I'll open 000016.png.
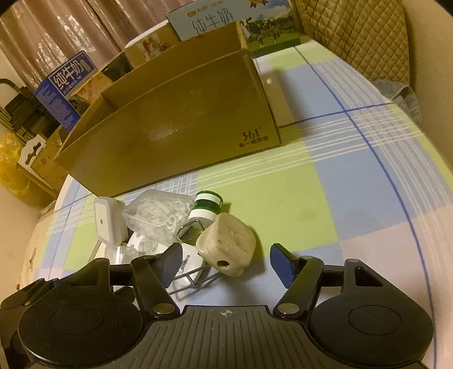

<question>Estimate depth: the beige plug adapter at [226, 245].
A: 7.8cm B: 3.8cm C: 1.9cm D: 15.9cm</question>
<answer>D</answer>
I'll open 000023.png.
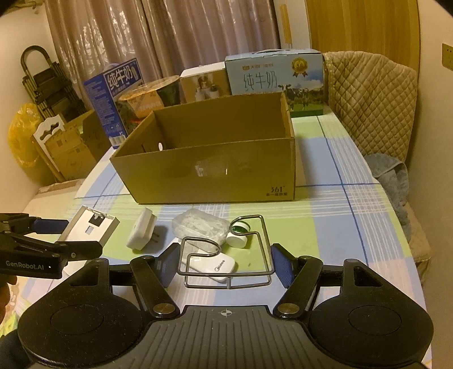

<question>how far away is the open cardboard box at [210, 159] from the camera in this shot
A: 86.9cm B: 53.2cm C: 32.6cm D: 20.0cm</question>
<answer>C</answer>
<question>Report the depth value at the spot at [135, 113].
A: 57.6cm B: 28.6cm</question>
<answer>A</answer>
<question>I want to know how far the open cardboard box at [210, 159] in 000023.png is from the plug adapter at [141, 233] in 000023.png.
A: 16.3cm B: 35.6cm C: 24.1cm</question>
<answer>A</answer>
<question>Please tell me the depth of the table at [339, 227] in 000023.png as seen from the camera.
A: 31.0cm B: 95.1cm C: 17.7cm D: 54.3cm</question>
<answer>A</answer>
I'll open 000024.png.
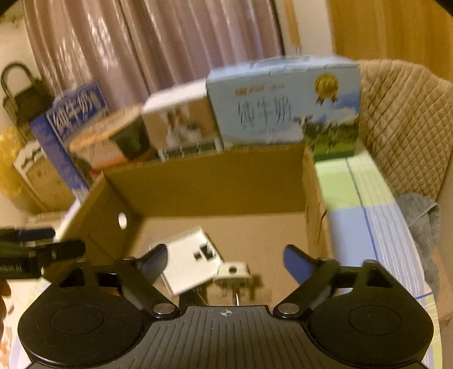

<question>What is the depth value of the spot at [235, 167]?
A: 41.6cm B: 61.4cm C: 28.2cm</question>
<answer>C</answer>
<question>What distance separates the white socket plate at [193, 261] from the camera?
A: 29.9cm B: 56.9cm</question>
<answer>A</answer>
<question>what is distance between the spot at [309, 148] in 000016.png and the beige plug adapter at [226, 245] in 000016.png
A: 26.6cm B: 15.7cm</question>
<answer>B</answer>
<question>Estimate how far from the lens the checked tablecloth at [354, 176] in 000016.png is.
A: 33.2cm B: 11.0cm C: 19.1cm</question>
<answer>C</answer>
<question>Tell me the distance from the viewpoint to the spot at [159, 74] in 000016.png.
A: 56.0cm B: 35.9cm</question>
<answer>B</answer>
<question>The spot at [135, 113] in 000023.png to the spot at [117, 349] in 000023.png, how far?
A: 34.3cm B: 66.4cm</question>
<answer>B</answer>
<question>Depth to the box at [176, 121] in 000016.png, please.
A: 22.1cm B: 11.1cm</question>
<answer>A</answer>
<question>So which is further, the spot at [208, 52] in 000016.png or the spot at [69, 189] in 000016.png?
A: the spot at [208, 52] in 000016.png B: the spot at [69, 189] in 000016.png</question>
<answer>B</answer>
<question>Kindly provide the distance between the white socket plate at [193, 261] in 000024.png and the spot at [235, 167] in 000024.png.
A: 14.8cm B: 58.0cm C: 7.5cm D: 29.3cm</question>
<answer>A</answer>
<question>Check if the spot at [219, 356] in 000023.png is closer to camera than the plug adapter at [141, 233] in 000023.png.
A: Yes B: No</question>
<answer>A</answer>
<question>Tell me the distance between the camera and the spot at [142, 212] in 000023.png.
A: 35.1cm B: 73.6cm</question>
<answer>A</answer>
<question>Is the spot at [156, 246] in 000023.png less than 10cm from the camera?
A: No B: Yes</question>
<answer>A</answer>
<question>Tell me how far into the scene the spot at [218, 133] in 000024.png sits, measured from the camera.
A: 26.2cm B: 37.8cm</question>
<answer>B</answer>
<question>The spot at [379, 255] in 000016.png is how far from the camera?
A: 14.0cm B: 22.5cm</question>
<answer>A</answer>
